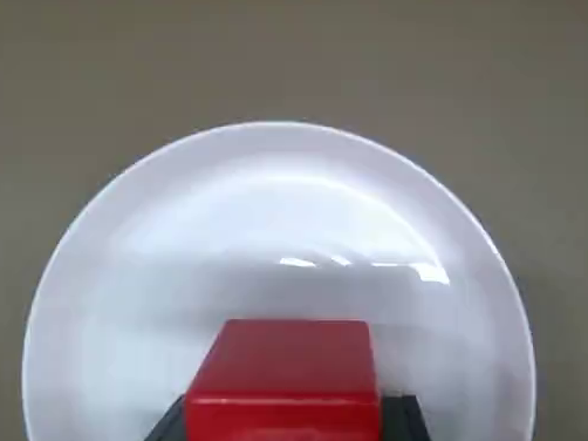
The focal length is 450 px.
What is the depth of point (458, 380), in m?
0.166
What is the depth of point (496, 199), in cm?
17.3
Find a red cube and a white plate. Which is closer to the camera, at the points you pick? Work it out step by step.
Red cube: pixel (281, 405), depth ≈ 10.9 cm
White plate: pixel (253, 219), depth ≈ 17.6 cm
Compare the depths: 10.9 < 17.6
Closer: red cube
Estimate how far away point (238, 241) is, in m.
0.177
